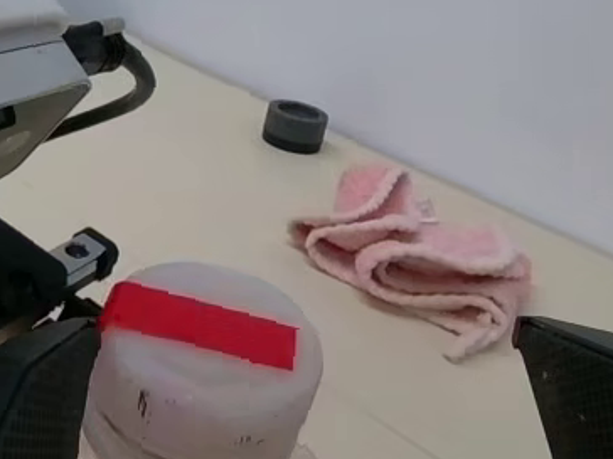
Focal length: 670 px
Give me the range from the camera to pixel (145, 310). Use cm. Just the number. 11.3
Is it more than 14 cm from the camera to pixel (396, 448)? Yes
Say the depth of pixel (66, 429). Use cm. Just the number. 8.2
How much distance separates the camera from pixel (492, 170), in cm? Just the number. 69.1
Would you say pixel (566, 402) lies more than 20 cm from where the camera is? No
